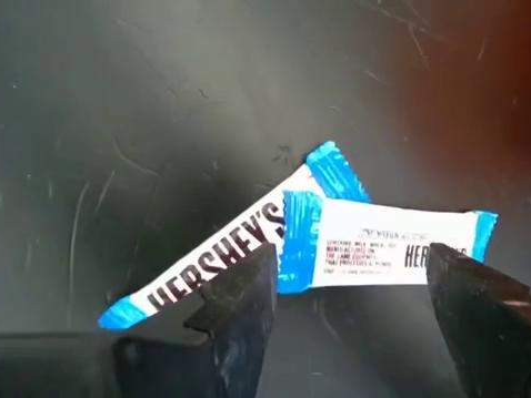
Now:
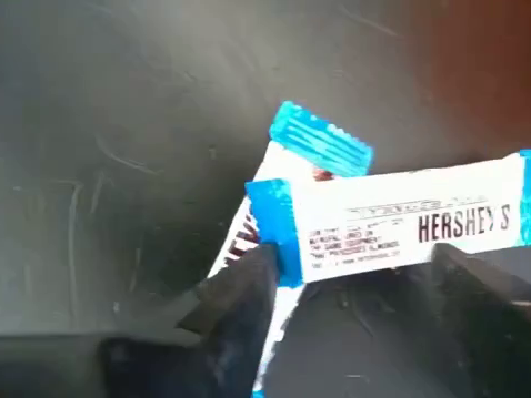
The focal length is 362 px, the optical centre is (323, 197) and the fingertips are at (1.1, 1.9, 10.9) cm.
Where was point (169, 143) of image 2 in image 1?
[178, 151]
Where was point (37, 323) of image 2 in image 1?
[34, 309]
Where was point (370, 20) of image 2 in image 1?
[365, 69]
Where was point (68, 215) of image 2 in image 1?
[75, 208]
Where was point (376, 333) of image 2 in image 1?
[340, 339]
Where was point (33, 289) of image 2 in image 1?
[35, 275]
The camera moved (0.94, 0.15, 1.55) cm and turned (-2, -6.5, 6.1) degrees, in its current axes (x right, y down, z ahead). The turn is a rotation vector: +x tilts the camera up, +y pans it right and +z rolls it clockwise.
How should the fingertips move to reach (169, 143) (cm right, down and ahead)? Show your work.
In image 1: (178, 151)
Lens distortion: small
Corrected for the turn = (178, 151) rotated by (2, 6.5, -6.1) degrees = (219, 153)
Shift in x = 219 - 169 = 50 px
Pixels from centre = 219 - 323 = -104 px
Depth = (focal length * move right - pixels from centre * move ahead) / shift = (362 * 0.94 - (-104) * 1.55) / 50 = (340.28 - (-161.2)) / 50 = 501.48 / 50 = 10.0 cm
Right of the camera = (x - centre x) * depth / focal length = (169 - 323) * 10.0 / 362 = -4.3 cm
Down from the camera = (y - centre y) * depth / focal length = (143 - 197) * 10.0 / 362 = -1.5 cm
Offset = (right, down, depth) - fingertips = (-4.3, -1.5, 10.0) - (1.1, 1.9, 10.9) = (-5.4, -3.4, -0.9) cm
Between the fingers? no
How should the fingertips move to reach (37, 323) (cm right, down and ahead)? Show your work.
In image 1: (34, 309)
Lens distortion: small
Corrected for the turn = (34, 309) rotated by (2, 6.5, -6.1) degrees = (110, 313)
Shift in x = 110 - 37 = 73 px
Pixels from centre = 110 - 323 = -213 px
Depth = (focal length * move right - pixels from centre * move ahead) / shift = (362 * 0.94 - (-213) * 1.55) / 73 = (340.28 - (-330.15)) / 73 = 670.43 / 73 = 9.2 cm
Right of the camera = (x - centre x) * depth / focal length = (37 - 323) * 9.2 / 362 = -7.3 cm
Down from the camera = (y - centre y) * depth / focal length = (323 - 197) * 9.2 / 362 = 3.2 cm
Offset = (right, down, depth) - fingertips = (-7.3, 3.2, 9.2) - (1.1, 1.9, 10.9) = (-8.4, 1.3, -1.7) cm
Between the fingers? no
